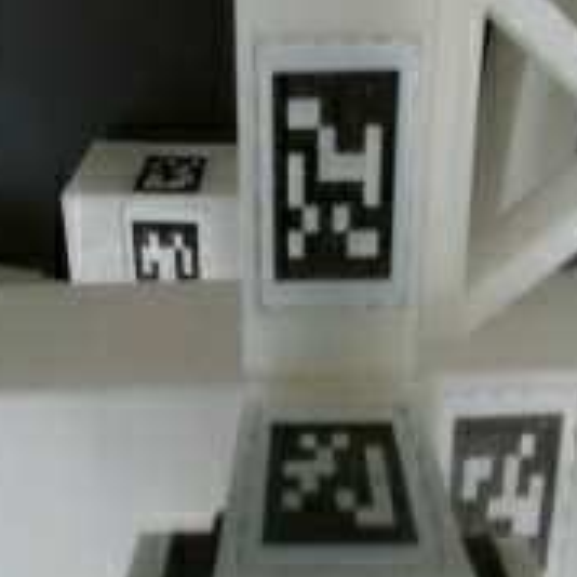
what is distance of point (85,426) to the camera
Measure in millimetres. A rough figure will do. Reply in plain English.

Close to 85 millimeters.

what is distance of point (215,442) to the camera
Measure in millimetres. A rough figure will do. Reply in plain English.

Close to 86 millimeters.

what is distance of point (416,296) to the camera
Measure in millimetres. A rough figure will do. Reply in plain English.

Close to 90 millimeters.

what is distance of point (264,539) to the camera
Measure in millimetres. A rough figure will do. Reply in plain English.

Close to 62 millimeters.

what is distance of point (367,377) to the camera
Measure in millimetres. A rough figure will do. Reply in plain English.

Close to 90 millimeters.

what is distance of point (536,173) to the camera
Measure in millimetres. A rough figure will do. Reply in plain English.

Close to 154 millimeters.

Next, the distance between point (539,504) and point (85,426). Measure in millimetres. A rough figure will do. Reply in plain English.

Around 83 millimeters.

